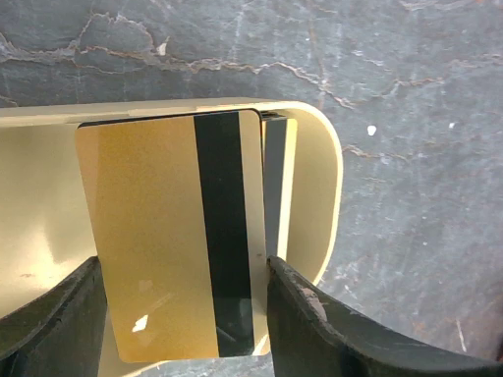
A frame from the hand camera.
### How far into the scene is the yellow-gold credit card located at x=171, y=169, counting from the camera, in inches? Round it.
5 in

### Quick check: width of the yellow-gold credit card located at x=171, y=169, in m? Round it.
0.05 m

